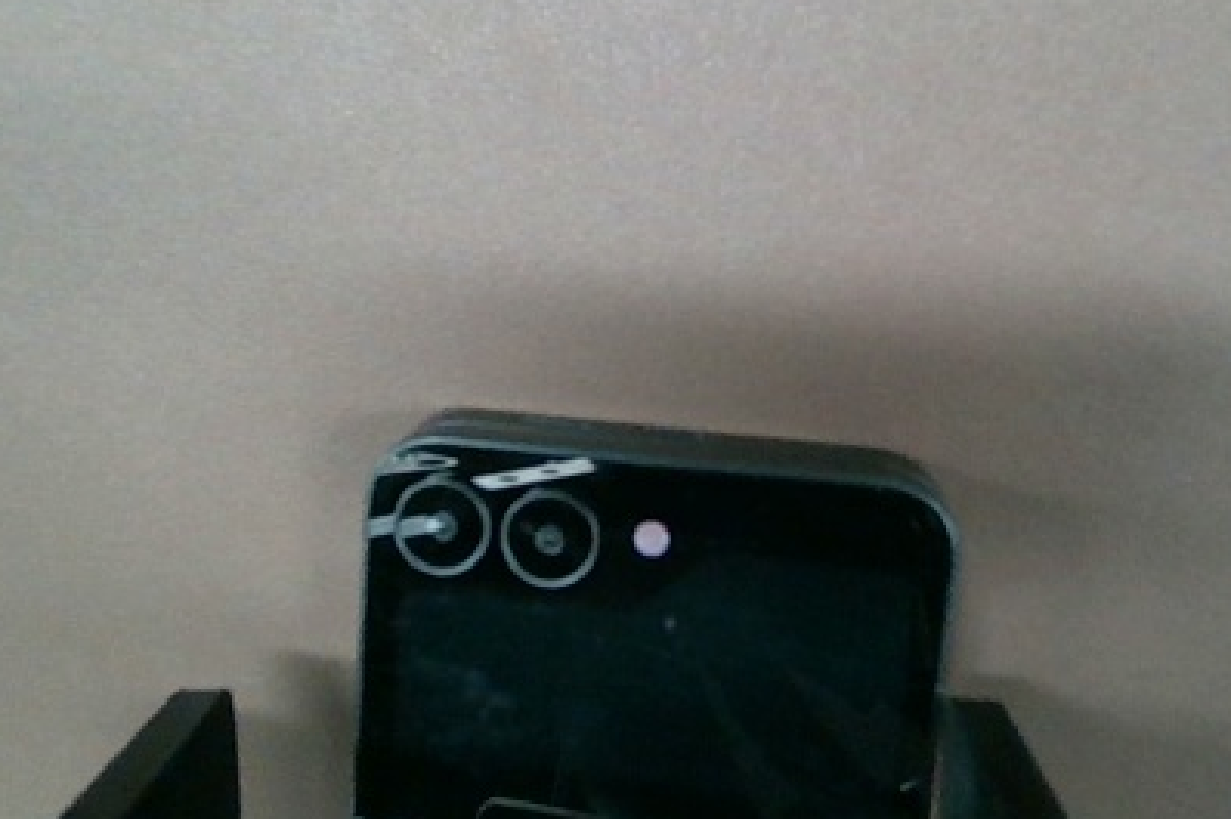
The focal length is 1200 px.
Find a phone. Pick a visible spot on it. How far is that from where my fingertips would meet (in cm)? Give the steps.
Where the fingertips would meet: at (600, 727), depth: about 16.4 cm
Phone: at (654, 644), depth: about 14.1 cm
Forward = object depth - fingertip depth = 14.1 - 16.4 = -2.3 cm
Right of the fingertips: about 0.8 cm
Down from the fingertips: about -1.8 cm
Straight-line distance = sqrt(forward^2 + right^2 + down^2) = sqrt((-2.3)^2 + 0.8^2 + (-1.8)^2) = 3.0 cm
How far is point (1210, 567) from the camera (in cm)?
15.1
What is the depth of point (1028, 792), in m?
0.123
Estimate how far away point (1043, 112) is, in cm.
14.6
